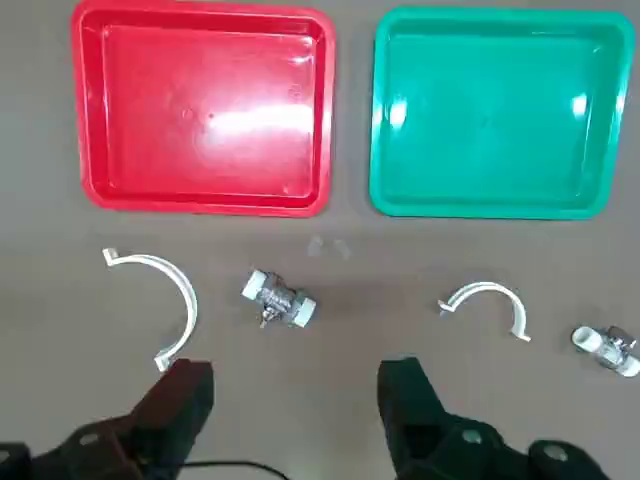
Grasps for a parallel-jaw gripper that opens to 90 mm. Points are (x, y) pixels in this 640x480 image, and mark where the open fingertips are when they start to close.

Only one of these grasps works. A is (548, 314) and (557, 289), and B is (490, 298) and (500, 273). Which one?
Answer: B

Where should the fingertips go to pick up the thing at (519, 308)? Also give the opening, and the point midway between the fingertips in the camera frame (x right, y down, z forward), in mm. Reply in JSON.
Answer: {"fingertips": [[492, 295], [501, 277]], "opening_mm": 30, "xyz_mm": [261, 64, 577]}

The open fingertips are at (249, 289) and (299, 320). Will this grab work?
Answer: No

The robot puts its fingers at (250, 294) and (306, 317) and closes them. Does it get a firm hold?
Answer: No

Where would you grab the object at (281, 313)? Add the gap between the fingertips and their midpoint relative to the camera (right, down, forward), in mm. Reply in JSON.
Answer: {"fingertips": [[259, 325], [296, 283]], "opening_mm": 84, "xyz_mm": [-67, 89, 566]}

